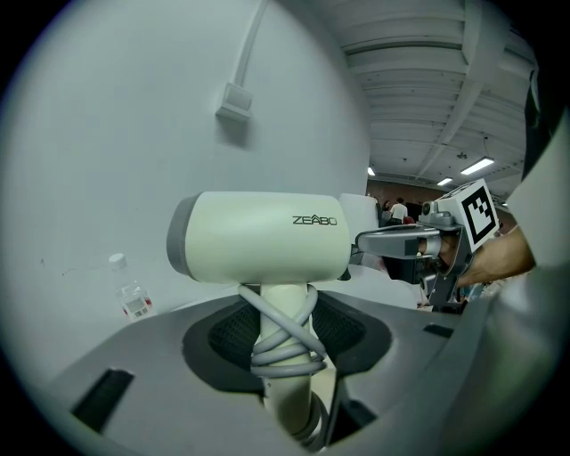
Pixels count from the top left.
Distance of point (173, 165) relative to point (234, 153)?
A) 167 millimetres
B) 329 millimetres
A) 167 millimetres
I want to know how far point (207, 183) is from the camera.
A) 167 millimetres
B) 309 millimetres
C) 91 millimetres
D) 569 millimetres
B) 309 millimetres
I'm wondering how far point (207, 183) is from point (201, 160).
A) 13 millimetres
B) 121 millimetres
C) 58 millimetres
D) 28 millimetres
C) 58 millimetres
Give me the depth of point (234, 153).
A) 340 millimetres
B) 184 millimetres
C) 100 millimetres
A) 340 millimetres
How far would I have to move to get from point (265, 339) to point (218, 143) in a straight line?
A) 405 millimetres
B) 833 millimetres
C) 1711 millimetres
A) 405 millimetres
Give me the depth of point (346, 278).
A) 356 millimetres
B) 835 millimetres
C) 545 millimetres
C) 545 millimetres
